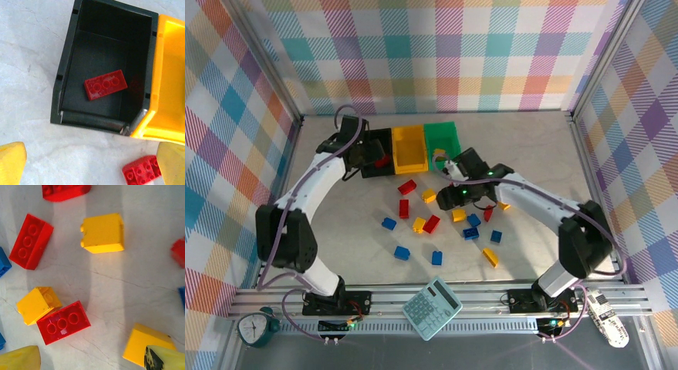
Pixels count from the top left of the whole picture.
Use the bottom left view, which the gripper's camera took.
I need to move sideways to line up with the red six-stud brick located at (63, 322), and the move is 3 cm left.
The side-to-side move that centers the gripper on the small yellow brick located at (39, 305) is 6 cm left.
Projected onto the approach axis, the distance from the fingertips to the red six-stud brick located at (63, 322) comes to 10 cm.
